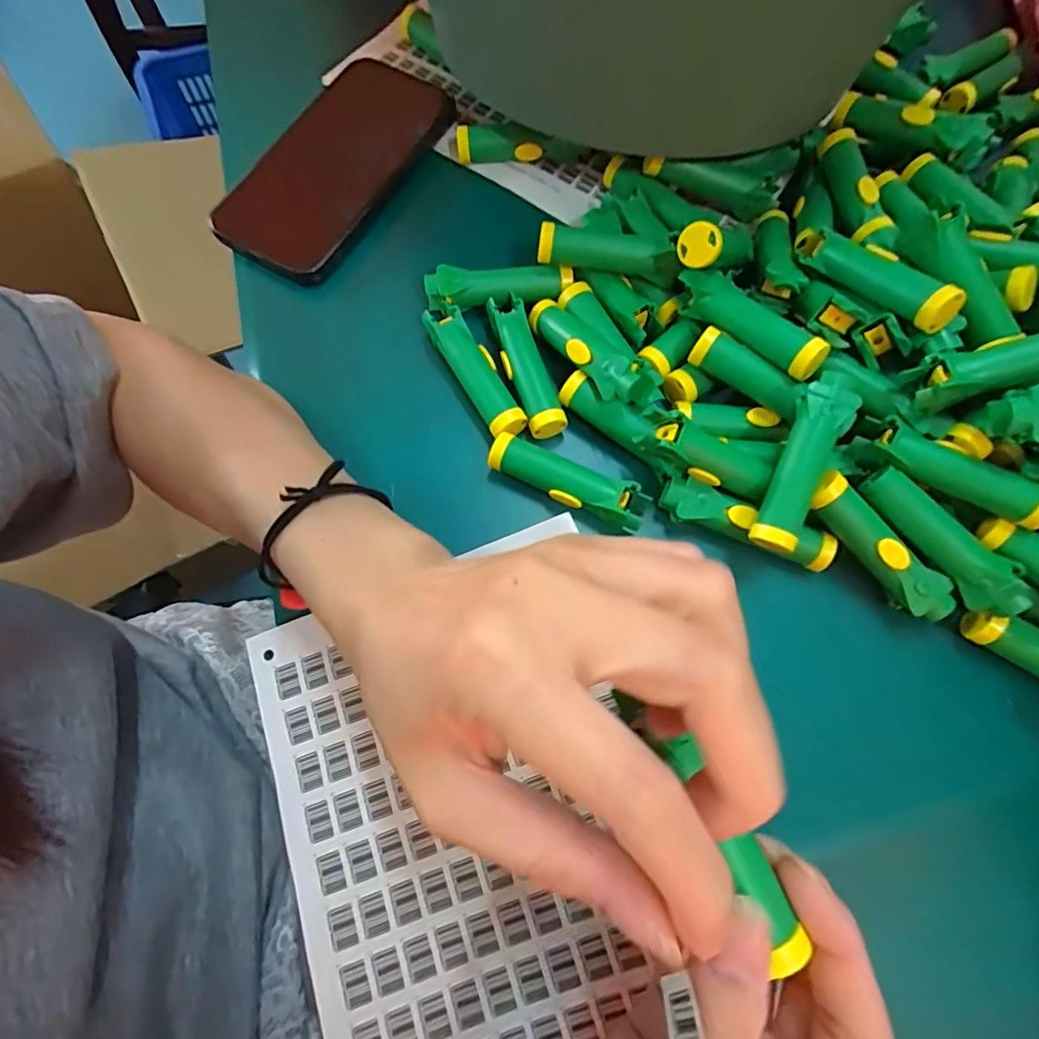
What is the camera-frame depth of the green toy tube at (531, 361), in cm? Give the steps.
Opposite edges: (492, 300), (545, 439)
Physical size parallel to the image plane ≈ 7.8 cm
Size in pixels = sqrt((545 - 492)^2 + (439 - 300)^2) = 149 px
Focal length ≈ 540 px
Depth = focal length * physical size / size in pixels = 540 * 7.8 / 149 = 28.3 cm
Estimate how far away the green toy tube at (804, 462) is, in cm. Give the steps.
Opposite edges: (843, 375), (763, 546)
Physical size parallel to the image plane ≈ 8.4 cm
Size in pixels = sqrt((843 - 763)^2 + (546 - 375)^2) = 189 px
Depth = focal length * physical size / size in pixels = 540 * 8.4 / 189 = 24.0 cm
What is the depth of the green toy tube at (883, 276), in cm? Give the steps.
Opposite edges: (811, 236), (958, 314)
Physical size parallel to the image plane ≈ 8.0 cm
Size in pixels = sqrt((958 - 811)^2 + (314 - 236)^2) = 166 px
Depth = focal length * physical size / size in pixels = 540 * 8.0 / 166 = 26.0 cm
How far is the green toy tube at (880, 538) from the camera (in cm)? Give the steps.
Opposite edges: (817, 488), (947, 617)
Physical size parallel to the image plane ≈ 8.3 cm
Size in pixels = sqrt((947 - 817)^2 + (617 - 488)^2) = 183 px
Depth = focal length * physical size / size in pixels = 540 * 8.3 / 183 = 24.5 cm
